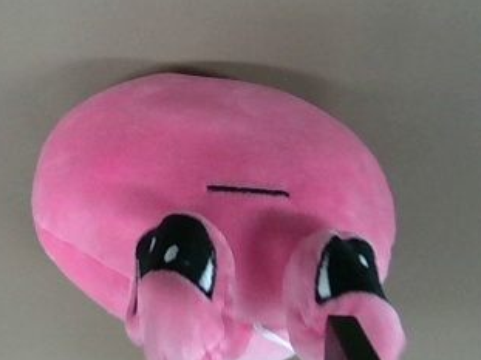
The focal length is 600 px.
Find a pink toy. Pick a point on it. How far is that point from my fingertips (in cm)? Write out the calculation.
Where the fingertips would meet: pixel (148, 350), depth ≈ 16.4 cm
Pink toy: pixel (214, 209), depth ≈ 24.2 cm
Ahead = object depth − fingertip depth = 24.2 − 16.4 = 7.8 cm
Right of the fingertips ≈ 2.2 cm
Down from the fingertips ≈ -2.8 cm
Total distance = √(ahead² + right² + down²) = √(7.8² + 2.2² + (-2.8)²) = 8.6 cm
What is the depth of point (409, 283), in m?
0.423
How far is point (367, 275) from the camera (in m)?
0.212
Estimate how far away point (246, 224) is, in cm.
24.0
